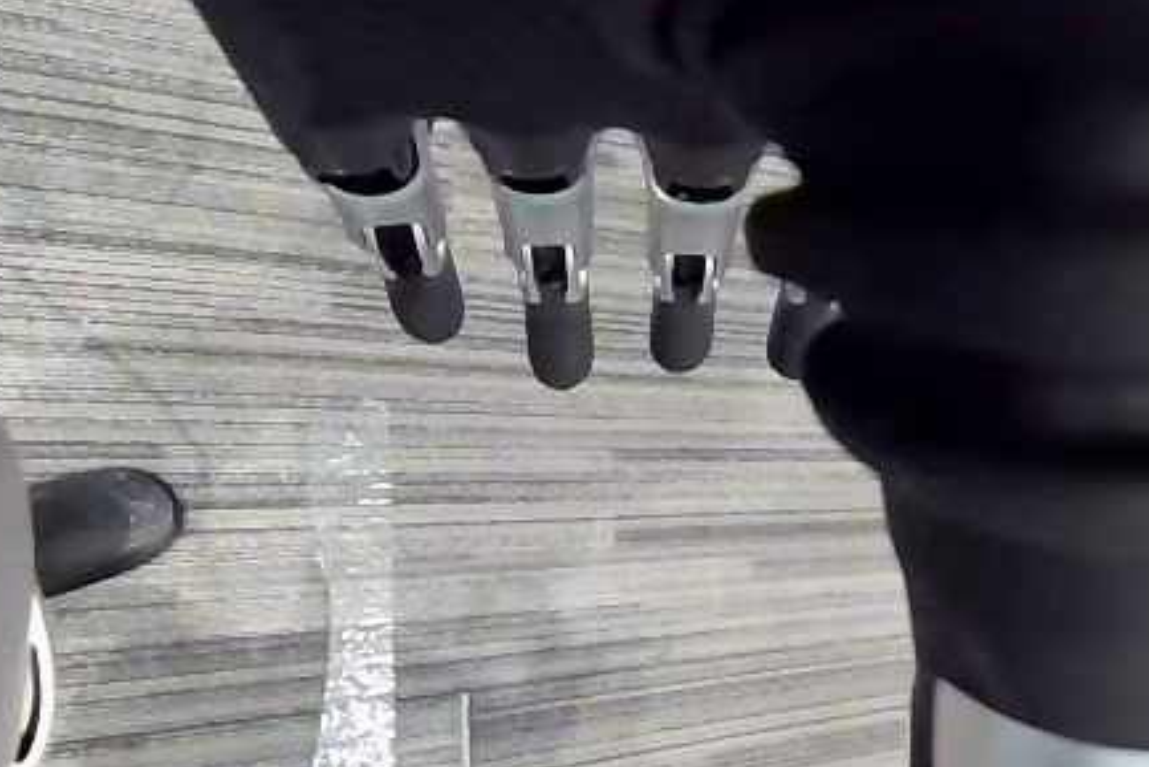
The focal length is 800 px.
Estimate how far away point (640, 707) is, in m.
0.69
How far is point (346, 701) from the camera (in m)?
0.59
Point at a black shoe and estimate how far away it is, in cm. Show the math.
Pixel: (104, 521)
Edges: (89, 470), (118, 573)
Apparent size = √((118 - 89)² + (573 - 470)²) = 107 px
True size ≈ 6.8 cm
Depth = focal length × true size / apparent size = 800 × 6.8 / 107 = 50.8 cm
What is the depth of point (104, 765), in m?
0.52
